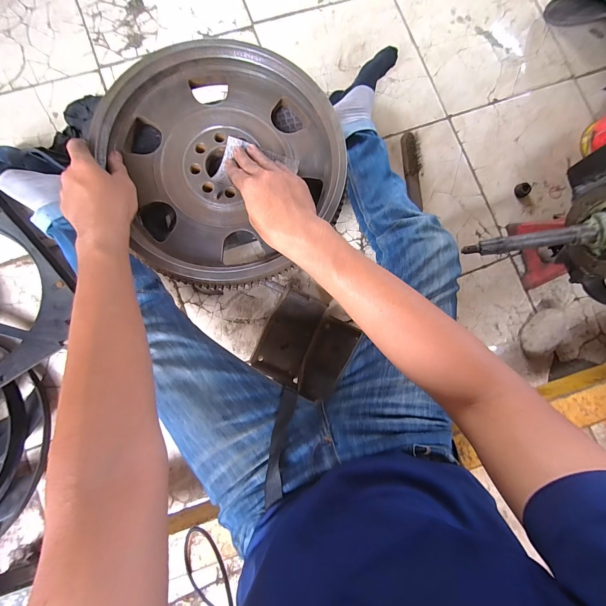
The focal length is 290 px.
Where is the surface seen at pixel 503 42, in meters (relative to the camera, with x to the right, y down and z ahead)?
(0.551, -0.715, 0.804)

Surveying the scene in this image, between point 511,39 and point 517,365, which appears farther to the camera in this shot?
point 511,39

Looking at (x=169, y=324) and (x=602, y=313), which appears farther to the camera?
(x=602, y=313)

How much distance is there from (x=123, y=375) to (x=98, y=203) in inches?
7.41

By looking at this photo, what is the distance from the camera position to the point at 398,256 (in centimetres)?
51.7

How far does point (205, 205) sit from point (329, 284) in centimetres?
20.5

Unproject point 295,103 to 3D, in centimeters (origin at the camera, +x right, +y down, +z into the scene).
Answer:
(-1.0, -27.5, 40.3)

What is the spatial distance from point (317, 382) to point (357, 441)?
23.8cm

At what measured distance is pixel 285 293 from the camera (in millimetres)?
638

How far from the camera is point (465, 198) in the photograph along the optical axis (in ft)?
2.49

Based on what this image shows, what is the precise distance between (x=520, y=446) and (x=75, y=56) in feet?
3.64

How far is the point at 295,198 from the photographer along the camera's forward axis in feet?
1.03

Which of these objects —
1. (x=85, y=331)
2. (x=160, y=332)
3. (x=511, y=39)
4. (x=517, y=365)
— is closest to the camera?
(x=85, y=331)

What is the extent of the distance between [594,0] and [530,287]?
759 mm

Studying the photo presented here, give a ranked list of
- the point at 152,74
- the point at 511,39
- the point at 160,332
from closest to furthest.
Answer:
the point at 152,74 < the point at 160,332 < the point at 511,39

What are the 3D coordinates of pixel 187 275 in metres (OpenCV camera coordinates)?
(-0.139, -0.033, 0.351)

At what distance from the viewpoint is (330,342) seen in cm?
66.3

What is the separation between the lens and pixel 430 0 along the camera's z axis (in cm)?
79.3

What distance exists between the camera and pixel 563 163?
2.581 feet

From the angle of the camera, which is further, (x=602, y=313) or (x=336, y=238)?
(x=602, y=313)

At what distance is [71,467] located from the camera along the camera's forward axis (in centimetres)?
19.1

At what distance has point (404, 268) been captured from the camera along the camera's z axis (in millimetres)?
505

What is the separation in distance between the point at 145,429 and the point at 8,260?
739 millimetres
